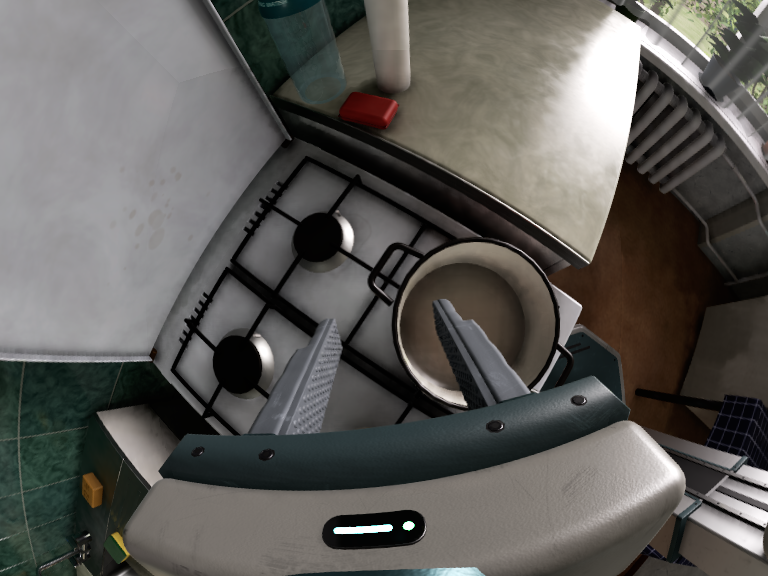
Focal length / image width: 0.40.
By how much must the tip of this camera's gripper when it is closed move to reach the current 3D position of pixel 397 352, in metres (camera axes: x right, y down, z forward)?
(0.011, 0.035, 0.074)

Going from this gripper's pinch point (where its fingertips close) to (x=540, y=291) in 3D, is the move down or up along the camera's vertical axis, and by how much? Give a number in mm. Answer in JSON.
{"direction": "up", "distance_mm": 22}

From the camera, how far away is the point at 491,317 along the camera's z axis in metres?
0.375

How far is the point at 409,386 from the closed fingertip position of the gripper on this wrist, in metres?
0.224

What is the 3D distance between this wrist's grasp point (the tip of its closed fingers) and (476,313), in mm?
207

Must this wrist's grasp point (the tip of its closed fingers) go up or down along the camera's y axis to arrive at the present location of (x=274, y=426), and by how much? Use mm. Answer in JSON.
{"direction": "down", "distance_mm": 23}

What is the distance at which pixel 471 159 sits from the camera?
0.419m

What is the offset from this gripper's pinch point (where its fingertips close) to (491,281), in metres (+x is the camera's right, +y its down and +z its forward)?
(0.140, -0.034, 0.175)

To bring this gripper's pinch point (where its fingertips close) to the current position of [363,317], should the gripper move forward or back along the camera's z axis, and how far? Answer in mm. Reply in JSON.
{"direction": "forward", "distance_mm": 213}

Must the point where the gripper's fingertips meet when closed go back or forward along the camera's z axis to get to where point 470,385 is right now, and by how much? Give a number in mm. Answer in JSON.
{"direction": "back", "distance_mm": 97}

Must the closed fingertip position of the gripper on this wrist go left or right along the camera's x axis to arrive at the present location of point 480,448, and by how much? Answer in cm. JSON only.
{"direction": "right", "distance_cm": 2.0}

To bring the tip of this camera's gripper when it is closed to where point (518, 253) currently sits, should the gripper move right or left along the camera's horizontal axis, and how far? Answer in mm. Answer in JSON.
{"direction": "right", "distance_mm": 135}

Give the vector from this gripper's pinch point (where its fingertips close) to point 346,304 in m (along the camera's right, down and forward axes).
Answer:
(-0.055, -0.002, 0.226)

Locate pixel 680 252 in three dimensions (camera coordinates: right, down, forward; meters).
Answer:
(1.731, -0.207, 1.160)

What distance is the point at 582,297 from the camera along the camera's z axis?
3.897ft

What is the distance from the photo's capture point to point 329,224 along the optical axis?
43.1 cm

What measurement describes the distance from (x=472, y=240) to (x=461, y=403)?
0.535 feet

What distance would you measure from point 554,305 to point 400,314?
180mm

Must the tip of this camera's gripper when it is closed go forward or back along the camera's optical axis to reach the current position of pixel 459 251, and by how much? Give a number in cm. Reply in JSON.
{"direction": "forward", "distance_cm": 12.1}

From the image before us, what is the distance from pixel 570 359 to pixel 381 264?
229mm
